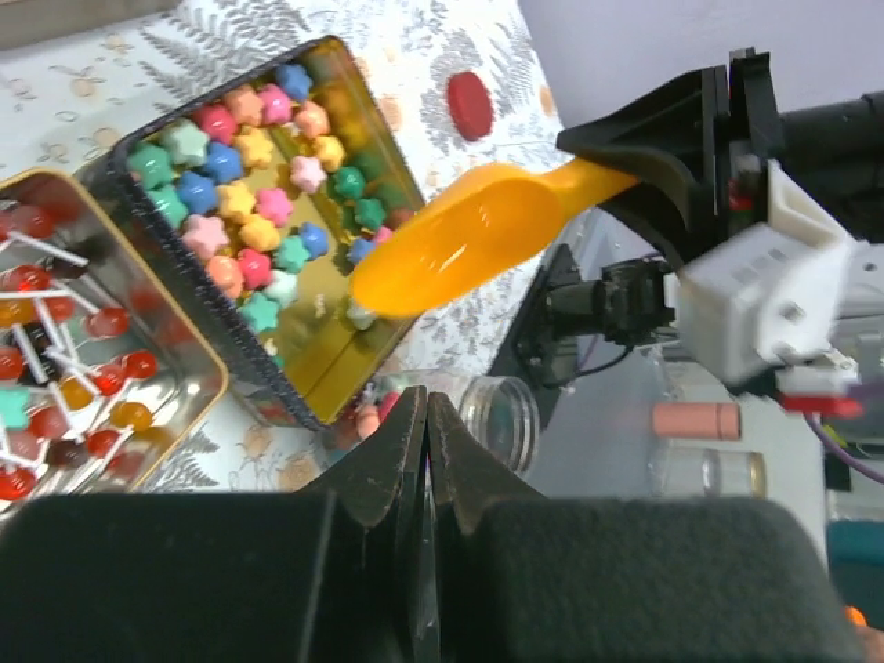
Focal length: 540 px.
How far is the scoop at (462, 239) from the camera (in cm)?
28.9
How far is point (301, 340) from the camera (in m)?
0.345
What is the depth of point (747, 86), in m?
0.233
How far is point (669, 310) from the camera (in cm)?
52.7
